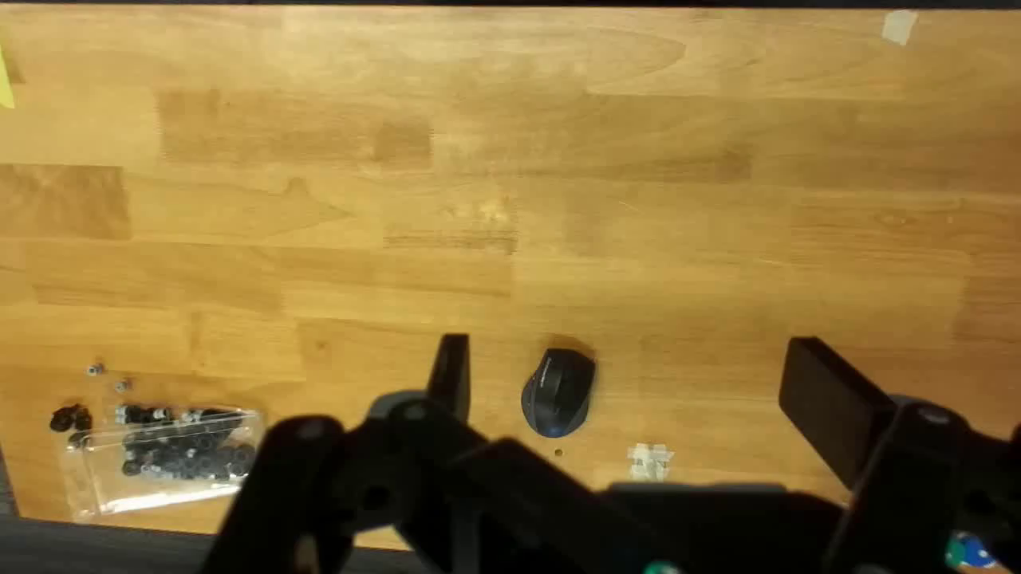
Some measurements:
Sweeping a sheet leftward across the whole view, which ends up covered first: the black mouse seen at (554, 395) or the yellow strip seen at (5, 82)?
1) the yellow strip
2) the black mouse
2
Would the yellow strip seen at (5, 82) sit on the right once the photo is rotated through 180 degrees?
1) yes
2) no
1
